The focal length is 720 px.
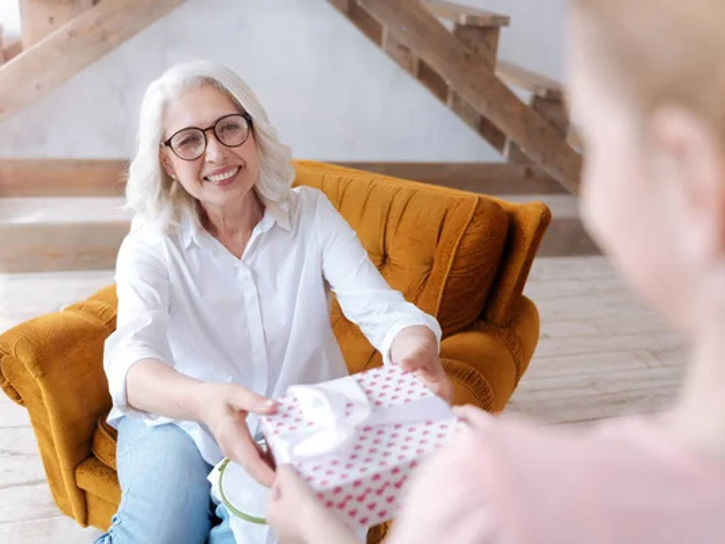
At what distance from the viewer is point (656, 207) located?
41cm

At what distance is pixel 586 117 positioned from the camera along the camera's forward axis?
438mm

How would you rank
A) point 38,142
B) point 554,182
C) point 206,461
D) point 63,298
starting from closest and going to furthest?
1. point 206,461
2. point 63,298
3. point 38,142
4. point 554,182

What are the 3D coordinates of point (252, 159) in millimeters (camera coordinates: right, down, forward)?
(-222, -226, 1464)

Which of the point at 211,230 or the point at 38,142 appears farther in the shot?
the point at 38,142

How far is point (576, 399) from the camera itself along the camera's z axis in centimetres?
255

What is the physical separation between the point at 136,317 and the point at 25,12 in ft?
7.97

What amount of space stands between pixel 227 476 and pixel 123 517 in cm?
33

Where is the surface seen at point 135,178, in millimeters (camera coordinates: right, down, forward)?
(-463, -190, 1485)

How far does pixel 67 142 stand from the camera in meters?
3.65

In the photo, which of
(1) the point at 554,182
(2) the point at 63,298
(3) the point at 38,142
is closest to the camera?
(2) the point at 63,298

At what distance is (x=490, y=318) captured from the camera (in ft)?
5.88

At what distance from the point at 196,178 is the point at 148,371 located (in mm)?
420

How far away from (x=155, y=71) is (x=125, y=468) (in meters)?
2.70

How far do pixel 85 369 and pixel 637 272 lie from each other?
1.38m

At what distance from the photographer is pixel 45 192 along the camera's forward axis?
3.60 meters

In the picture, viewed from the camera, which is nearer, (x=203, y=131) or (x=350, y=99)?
(x=203, y=131)

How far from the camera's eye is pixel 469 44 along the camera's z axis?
346 cm

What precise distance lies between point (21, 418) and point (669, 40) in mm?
2368

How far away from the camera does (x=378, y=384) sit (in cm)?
101

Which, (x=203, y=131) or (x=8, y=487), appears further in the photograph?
(x=8, y=487)

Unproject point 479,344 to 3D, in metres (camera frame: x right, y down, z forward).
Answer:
(0.27, 0.17, 1.67)

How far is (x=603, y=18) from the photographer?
411 mm
